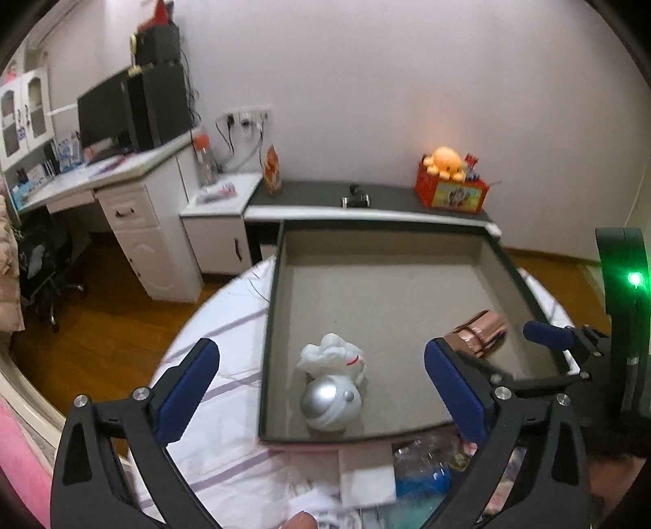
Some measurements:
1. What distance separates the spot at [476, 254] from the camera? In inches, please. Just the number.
12.3
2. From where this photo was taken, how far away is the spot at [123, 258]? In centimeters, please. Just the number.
137.3
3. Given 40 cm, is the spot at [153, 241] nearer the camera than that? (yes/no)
no
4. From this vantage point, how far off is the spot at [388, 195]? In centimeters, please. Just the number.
112.1
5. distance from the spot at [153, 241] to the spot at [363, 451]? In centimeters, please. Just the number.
103.6
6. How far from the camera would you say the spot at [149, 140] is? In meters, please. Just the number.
0.753
